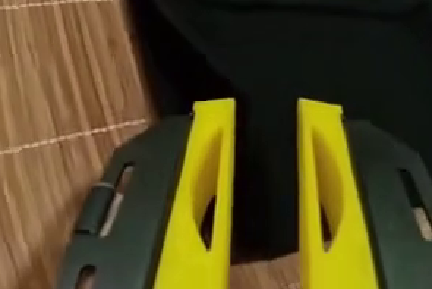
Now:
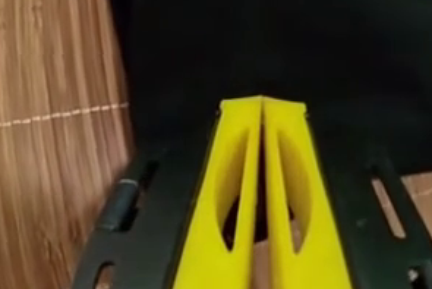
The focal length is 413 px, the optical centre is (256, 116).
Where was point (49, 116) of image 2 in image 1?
[55, 140]
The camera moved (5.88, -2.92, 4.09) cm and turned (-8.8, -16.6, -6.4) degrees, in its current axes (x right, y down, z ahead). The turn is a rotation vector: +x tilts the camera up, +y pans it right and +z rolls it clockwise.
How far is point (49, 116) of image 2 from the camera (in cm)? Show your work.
In image 1: (55, 140)
Lens distortion: too large to triangulate
Depth ~ 18.9 cm
